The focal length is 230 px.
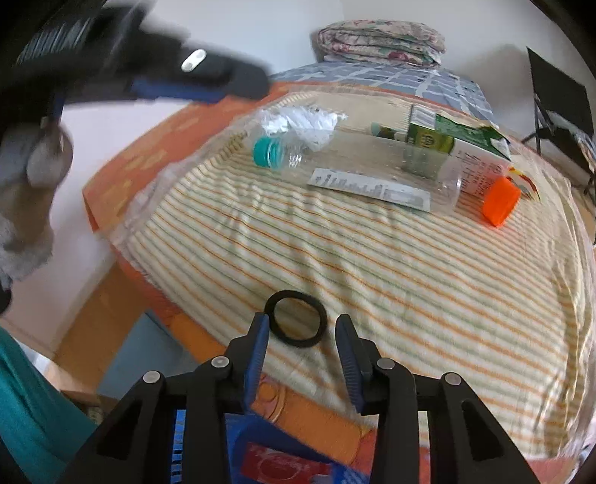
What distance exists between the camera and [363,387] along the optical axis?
0.07 m

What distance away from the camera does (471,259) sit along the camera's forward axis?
147 millimetres

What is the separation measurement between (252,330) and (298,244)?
0.09 metres

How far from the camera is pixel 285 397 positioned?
0.12 m

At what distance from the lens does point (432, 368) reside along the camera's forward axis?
0.358 feet

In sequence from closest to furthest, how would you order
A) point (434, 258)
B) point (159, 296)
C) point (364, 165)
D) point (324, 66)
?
point (434, 258) → point (159, 296) → point (364, 165) → point (324, 66)

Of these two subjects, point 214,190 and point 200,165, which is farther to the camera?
point 200,165

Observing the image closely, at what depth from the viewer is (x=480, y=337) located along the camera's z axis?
11.1 cm

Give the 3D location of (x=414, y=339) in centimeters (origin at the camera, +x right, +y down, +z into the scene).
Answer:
(7.3, 5.9, 12.2)

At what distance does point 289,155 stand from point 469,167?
181 millimetres

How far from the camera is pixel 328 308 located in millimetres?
144

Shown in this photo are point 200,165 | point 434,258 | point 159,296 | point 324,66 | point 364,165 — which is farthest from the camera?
point 324,66

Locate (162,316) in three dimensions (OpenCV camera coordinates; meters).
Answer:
(-0.112, 0.060, 0.162)

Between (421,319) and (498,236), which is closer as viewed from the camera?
(421,319)

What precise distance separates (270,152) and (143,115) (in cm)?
74.0

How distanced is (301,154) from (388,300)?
0.17 metres

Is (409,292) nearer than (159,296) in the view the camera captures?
Yes

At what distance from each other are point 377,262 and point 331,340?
64 millimetres

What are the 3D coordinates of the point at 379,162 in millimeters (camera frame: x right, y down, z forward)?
(87, -87, 230)

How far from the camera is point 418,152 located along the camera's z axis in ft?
0.61

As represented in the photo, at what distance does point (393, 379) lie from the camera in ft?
0.21

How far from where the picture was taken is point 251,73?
75 mm

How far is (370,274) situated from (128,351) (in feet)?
2.05
